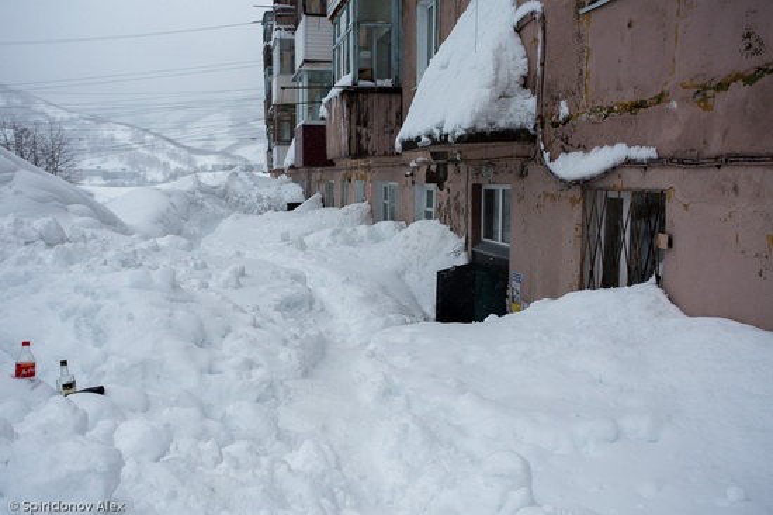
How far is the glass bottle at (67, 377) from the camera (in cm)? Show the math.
Endpoints: (66, 359), (66, 395)
True size ≈ 25.2 cm
Apparent size = 395 - 359 = 36 px
Focal length ≈ 590 px
Distance from the camera = focal length · true size / apparent size = 590 · 25.2 / 36 = 413.0 cm
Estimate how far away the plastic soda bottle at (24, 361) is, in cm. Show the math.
Endpoints: (25, 340), (24, 378)
True size ≈ 24.7 cm
Apparent size = √((25 - 24)² + (378 - 340)²) = 38 px
Distance from the camera = focal length · true size / apparent size = 590 · 24.7 / 38 = 383.5 cm
